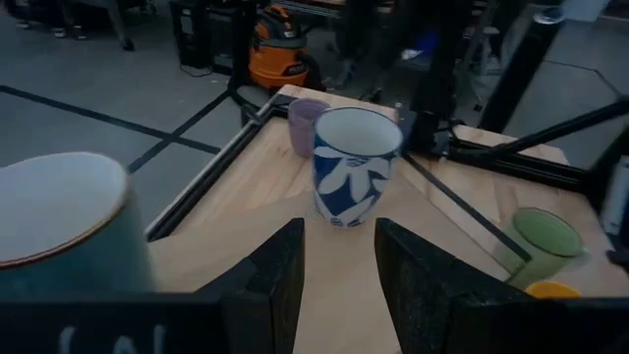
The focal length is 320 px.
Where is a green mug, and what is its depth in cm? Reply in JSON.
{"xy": [538, 230], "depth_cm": 44.4}
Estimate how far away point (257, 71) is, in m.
2.829
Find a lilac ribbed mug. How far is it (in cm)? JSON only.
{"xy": [307, 108], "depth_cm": 66.4}
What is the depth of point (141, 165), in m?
2.004
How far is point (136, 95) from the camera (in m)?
2.668
